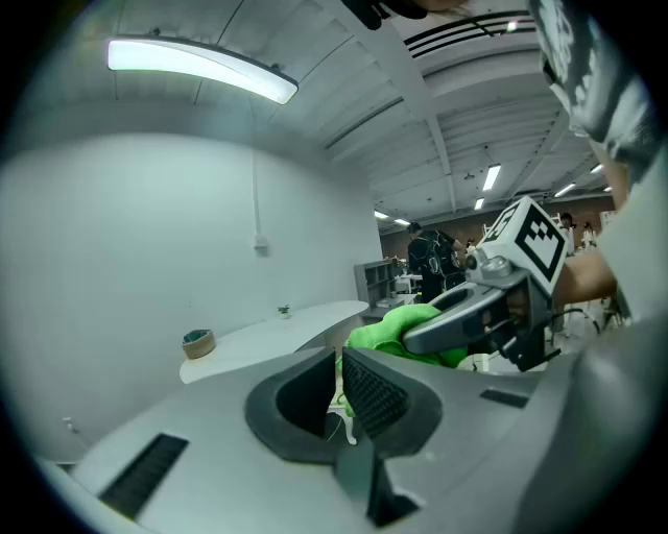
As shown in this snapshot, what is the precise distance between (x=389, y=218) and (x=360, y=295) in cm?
341.0

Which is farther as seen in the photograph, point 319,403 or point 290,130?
point 290,130

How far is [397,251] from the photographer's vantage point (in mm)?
4938

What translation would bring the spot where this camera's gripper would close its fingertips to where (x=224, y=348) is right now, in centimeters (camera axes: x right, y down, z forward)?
(-56.6, 35.7, 53.5)

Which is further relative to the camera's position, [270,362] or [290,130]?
[290,130]

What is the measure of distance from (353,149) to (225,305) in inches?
81.89

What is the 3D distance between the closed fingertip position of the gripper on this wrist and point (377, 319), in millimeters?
1841

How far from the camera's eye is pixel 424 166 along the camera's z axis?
2.354 meters

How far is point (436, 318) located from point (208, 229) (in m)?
1.206

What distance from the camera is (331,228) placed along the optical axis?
5.632ft

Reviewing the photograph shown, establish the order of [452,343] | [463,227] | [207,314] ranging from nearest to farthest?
[452,343], [207,314], [463,227]

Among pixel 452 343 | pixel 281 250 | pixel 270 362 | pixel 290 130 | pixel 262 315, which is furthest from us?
pixel 290 130

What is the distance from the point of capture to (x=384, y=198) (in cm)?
383.6

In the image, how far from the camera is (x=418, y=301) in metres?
2.289

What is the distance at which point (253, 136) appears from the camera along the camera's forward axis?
1085 millimetres

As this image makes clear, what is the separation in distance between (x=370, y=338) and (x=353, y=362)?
6.3cm

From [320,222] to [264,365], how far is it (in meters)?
1.629

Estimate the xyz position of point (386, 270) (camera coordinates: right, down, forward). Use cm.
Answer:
(76.7, 4.6, 230.1)

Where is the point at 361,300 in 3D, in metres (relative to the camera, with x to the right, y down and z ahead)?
(0.321, 0.414, 1.908)

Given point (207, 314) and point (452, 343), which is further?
point (207, 314)

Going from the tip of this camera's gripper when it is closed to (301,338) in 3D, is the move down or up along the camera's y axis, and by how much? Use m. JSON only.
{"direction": "down", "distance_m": 0.294}

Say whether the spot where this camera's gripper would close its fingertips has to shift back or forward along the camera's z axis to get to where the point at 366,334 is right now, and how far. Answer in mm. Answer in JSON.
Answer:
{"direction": "forward", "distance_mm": 48}

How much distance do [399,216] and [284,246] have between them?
4.593 m

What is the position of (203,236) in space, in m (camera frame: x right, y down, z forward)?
(-0.847, -0.201, 0.821)

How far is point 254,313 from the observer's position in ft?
3.347

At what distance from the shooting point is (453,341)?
0.114 meters

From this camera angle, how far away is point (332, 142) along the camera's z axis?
5.596ft
